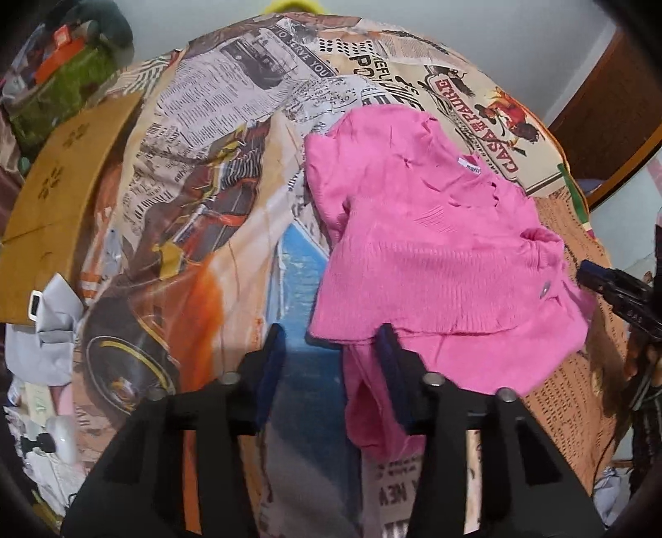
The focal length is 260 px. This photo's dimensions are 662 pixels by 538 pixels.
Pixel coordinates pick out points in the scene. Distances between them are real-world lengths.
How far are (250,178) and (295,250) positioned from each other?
16.6 cm

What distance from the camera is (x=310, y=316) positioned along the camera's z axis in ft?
0.471

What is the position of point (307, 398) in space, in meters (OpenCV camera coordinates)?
(-0.013, 0.068, 0.120)

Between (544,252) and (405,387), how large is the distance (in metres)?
0.160

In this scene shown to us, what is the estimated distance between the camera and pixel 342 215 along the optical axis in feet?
0.525

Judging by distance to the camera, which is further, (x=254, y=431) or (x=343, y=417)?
(x=343, y=417)

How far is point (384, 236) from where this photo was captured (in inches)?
5.55

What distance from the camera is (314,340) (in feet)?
0.448

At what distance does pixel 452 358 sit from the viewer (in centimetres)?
12.4

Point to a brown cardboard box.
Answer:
(58, 199)

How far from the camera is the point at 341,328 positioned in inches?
4.86

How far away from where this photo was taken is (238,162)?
299 mm

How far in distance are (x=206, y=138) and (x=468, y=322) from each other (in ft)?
1.216

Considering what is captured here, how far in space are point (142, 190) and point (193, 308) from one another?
16.7cm

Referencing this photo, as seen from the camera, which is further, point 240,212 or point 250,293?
point 240,212

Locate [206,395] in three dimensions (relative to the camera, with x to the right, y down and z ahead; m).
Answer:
(-0.041, 0.042, 0.068)

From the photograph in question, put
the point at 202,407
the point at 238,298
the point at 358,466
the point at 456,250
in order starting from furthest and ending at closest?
the point at 238,298 → the point at 456,250 → the point at 358,466 → the point at 202,407

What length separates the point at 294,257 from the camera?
16.3cm
